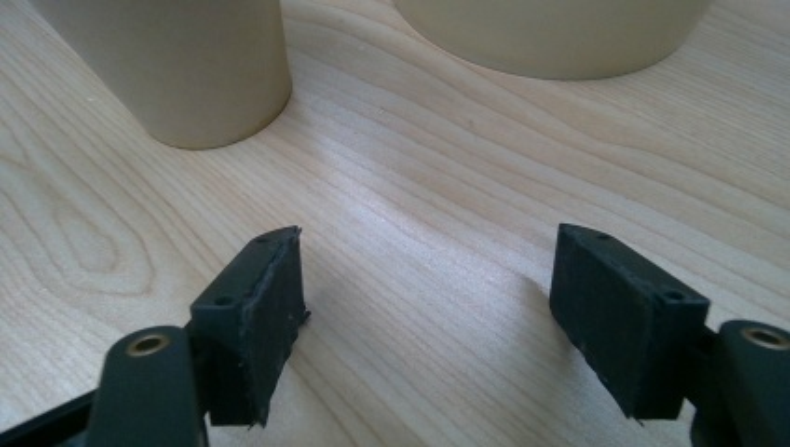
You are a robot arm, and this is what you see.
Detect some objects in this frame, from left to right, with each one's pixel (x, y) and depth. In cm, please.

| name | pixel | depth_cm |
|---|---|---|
| beige cup | [194, 73] | 10.8 |
| beige cup | [567, 40] | 13.5 |

